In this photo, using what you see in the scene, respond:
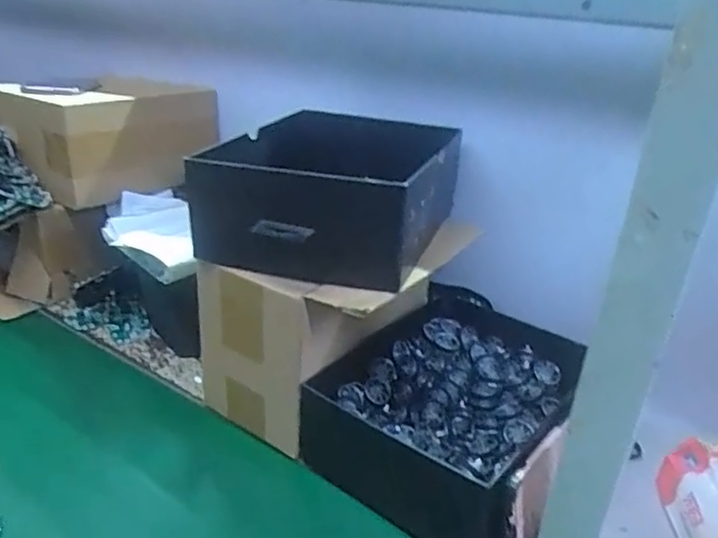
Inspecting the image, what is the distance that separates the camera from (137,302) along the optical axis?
0.73 m

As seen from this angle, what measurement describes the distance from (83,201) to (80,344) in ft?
0.58

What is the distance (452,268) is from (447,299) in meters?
0.14

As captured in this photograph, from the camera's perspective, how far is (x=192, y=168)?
476mm

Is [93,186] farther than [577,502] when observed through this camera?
Yes

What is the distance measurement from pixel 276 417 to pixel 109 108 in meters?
0.42

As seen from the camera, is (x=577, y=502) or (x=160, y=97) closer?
(x=577, y=502)

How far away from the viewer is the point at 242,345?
0.54 m

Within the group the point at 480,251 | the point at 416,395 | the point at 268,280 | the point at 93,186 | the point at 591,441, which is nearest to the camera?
the point at 591,441

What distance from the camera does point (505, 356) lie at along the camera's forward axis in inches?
23.86

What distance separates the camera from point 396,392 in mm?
571

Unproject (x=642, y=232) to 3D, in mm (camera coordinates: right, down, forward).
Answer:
(145, -19, 306)

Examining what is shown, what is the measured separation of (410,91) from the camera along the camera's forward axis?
0.84 metres

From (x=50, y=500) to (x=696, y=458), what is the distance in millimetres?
532

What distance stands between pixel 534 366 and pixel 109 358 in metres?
0.46

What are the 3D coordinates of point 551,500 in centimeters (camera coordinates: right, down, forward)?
(13.1, 15.9, 40.9)

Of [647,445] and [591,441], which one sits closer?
[591,441]

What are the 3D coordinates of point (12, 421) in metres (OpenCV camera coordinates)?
(-0.324, 0.143, 0.560)

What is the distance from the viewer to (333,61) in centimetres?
82.5

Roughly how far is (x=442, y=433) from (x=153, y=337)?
362 millimetres

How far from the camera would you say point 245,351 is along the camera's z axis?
1.765ft

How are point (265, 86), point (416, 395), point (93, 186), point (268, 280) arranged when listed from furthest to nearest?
point (265, 86), point (93, 186), point (416, 395), point (268, 280)

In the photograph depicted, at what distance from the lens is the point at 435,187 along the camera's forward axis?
530mm
